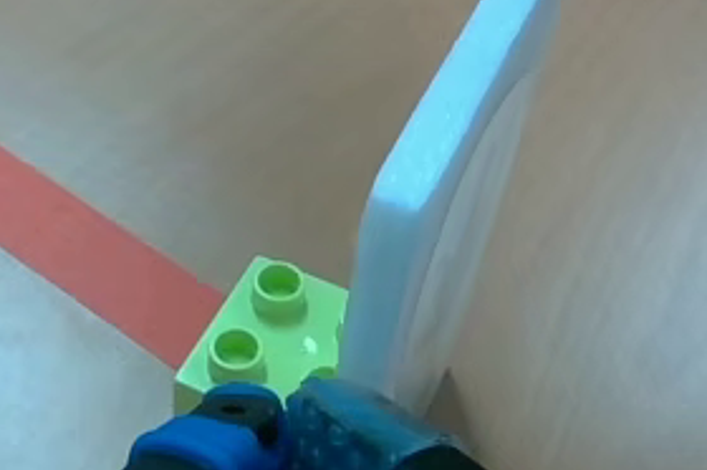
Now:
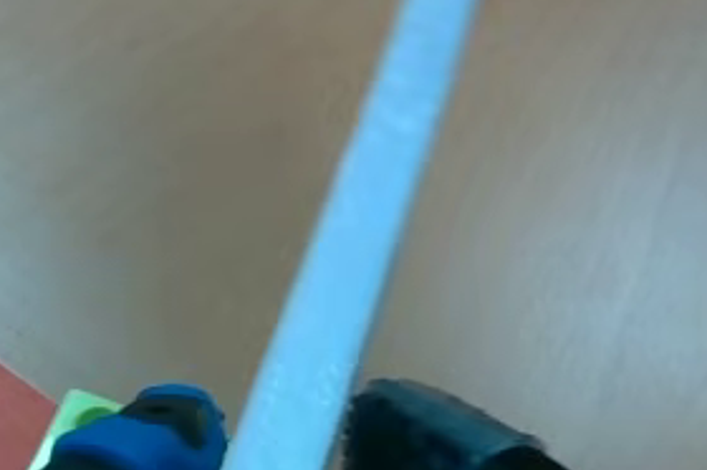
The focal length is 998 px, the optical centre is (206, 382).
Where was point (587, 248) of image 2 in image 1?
[663, 169]
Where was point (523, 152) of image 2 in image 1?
[607, 91]
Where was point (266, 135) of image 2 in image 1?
[380, 78]
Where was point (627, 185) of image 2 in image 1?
[702, 117]
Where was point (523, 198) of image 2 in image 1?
[607, 128]
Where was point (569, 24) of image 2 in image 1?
out of view
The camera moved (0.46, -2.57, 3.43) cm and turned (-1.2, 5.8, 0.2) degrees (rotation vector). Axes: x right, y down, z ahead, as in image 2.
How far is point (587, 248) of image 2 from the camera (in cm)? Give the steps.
Same point in image 1: (663, 169)
Lens distortion: small
Without the rotation = (663, 169) rotated by (1.2, -5.8, -0.2) degrees = (547, 155)
Parallax in y = 155 - 248 = -93 px
Pixels from centre = 155 - 382 = -227 px
Depth = (focal length × move down - pixels from centre × move ahead) / parallax = (998 × (-2.57) - (-227) × 3.43) / (-93) = (-2564.86 - (-778.61)) / (-93) = -1786.25 / (-93) = 19.2 cm
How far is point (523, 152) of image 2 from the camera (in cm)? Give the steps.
Same point in image 1: (607, 91)
Lens distortion: small
Without the rotation = (607, 91) rotated by (1.2, -5.8, -0.2) degrees = (495, 77)
Parallax in y = 77 - 152 = -75 px
Pixels from centre = 77 - 382 = -305 px
Depth = (focal length × move down - pixels from centre × move ahead) / parallax = (998 × (-2.57) - (-305) × 3.43) / (-75) = (-2564.86 - (-1046.15)) / (-75) = -1518.71 / (-75) = 20.2 cm
